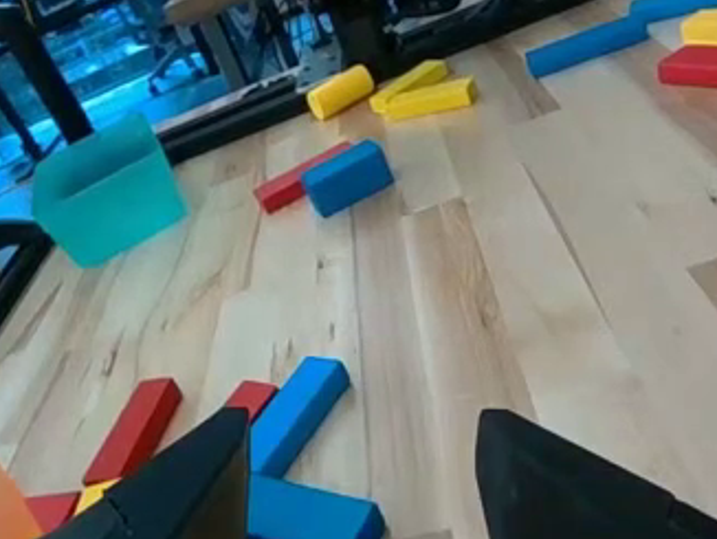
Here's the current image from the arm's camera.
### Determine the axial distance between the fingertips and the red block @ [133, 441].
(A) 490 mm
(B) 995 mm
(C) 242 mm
C

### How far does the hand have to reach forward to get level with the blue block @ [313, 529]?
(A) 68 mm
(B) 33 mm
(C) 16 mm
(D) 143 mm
D

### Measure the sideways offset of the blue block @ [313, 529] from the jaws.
7 mm left

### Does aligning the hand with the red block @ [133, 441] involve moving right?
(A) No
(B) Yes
A

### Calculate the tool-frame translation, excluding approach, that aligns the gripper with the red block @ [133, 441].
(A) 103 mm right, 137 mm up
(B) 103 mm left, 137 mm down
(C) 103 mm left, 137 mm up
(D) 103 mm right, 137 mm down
B

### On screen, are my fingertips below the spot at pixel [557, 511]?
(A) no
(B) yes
A

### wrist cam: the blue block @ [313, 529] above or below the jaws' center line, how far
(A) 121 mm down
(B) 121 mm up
A

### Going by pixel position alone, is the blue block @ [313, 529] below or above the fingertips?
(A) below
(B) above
A

